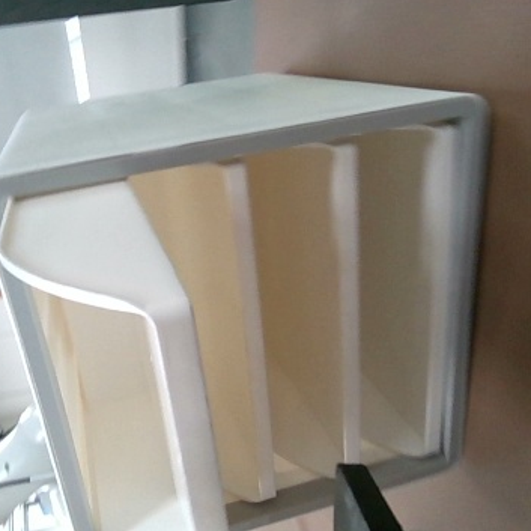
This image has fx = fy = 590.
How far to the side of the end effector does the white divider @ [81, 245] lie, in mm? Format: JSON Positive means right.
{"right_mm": -37}
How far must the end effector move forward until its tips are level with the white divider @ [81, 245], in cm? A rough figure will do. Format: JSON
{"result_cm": 8}
